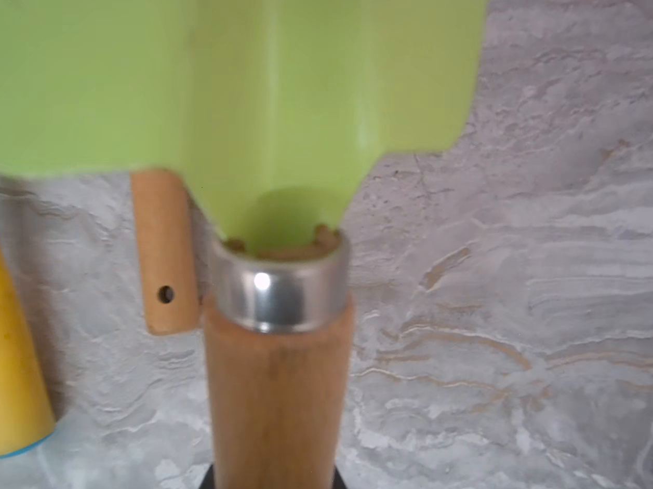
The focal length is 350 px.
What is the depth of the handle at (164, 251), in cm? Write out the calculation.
Actual size ≈ 2.2 cm
Opposite edges: (138, 254), (192, 248)
Size in pixels = sqrt((192 - 138)^2 + (254 - 248)^2) = 54 px
Distance from the camera = focal length * actual size / size in pixels = 350 * 2.2 / 54 = 14.3 cm
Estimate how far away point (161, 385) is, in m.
0.162
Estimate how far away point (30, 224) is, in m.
0.173
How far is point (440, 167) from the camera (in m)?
0.150
